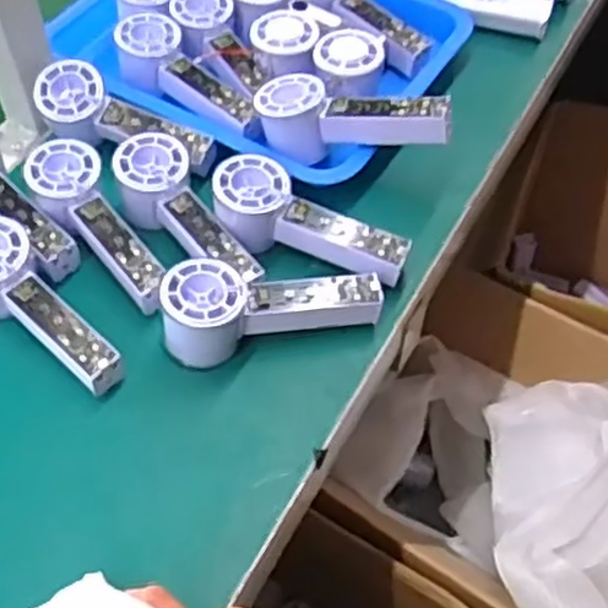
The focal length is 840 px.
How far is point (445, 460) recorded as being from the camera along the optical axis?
1.137 meters

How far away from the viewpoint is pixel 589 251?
4.676 feet

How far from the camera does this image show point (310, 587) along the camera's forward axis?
1090mm

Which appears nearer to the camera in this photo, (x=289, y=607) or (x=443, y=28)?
(x=443, y=28)

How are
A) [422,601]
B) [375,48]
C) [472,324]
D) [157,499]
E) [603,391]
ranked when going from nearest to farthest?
[157,499], [375,48], [422,601], [603,391], [472,324]

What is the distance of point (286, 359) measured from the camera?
1.943 ft

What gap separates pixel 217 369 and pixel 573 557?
18.23 inches

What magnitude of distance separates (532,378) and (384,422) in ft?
0.635

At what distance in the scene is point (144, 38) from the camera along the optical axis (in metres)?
0.712

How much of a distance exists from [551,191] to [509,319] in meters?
0.427

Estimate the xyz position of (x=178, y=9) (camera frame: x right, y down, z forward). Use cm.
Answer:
(-11.1, -26.2, 73.3)

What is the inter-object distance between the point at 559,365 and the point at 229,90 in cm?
56.7

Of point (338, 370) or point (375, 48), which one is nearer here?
point (338, 370)

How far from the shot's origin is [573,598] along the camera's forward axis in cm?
74.7

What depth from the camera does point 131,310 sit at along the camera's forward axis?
2.006 feet

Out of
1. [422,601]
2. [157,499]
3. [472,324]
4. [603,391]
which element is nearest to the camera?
[157,499]

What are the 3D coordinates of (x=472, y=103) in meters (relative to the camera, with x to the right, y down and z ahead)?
(0.147, -0.176, 0.743)

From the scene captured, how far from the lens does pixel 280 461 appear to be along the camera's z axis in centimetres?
54.7

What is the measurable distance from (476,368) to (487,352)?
0.087 feet

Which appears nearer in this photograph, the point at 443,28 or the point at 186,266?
the point at 186,266

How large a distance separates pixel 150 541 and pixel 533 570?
0.413m

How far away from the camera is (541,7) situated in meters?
0.786

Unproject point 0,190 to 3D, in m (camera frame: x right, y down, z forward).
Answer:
(-0.233, -0.087, 0.631)
